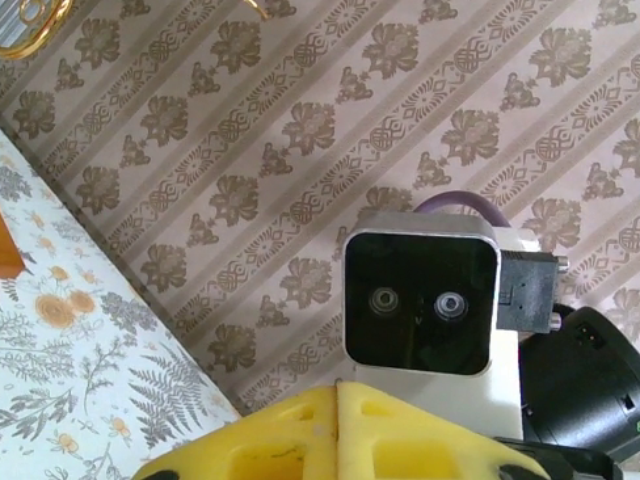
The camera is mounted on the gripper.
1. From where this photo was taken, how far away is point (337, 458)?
Estimated at 2.6in.
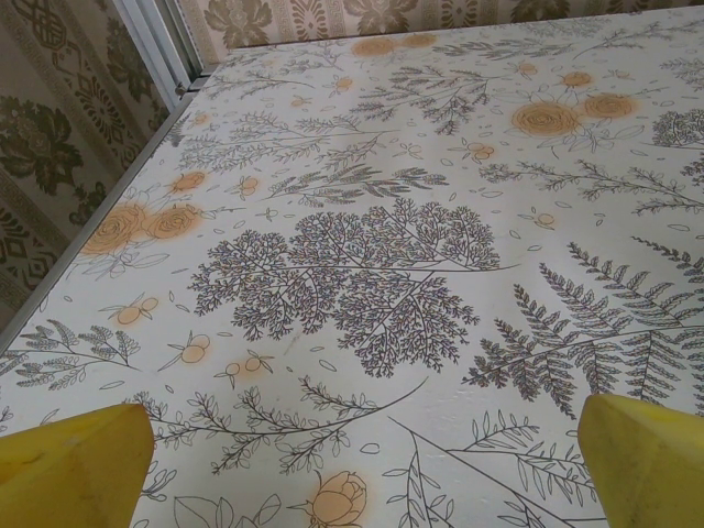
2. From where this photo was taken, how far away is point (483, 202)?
Estimated at 9.1in.
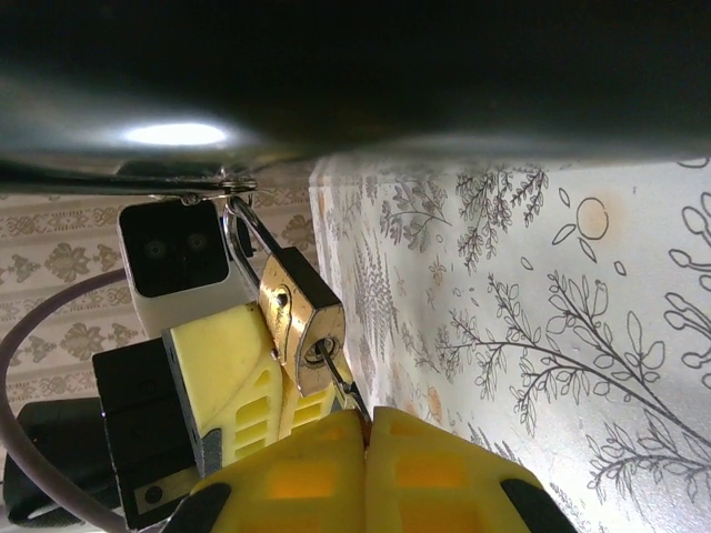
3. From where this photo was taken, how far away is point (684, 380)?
Estimated at 2.8in.
